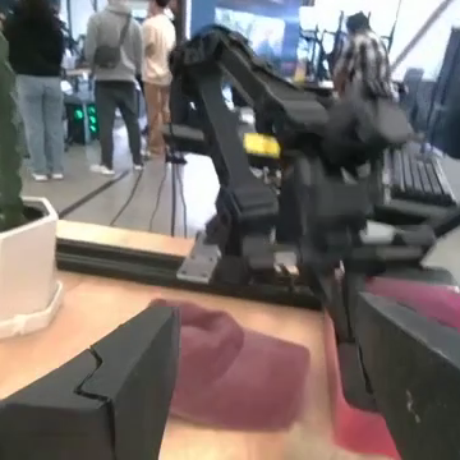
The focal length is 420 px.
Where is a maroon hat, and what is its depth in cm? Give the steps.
Position in the image: (243, 368)
Edges: (210, 424), (234, 319)
Apparent size = sqrt((234 - 210)^2 + (424 - 319)^2) = 108 px
Actual size ≈ 12.0 cm
Distance from the camera = focal length * actual size / apparent size = 420 * 12.0 / 108 = 46.7 cm
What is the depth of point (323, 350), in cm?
53.3
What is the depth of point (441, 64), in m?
4.731
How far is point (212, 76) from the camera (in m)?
0.604
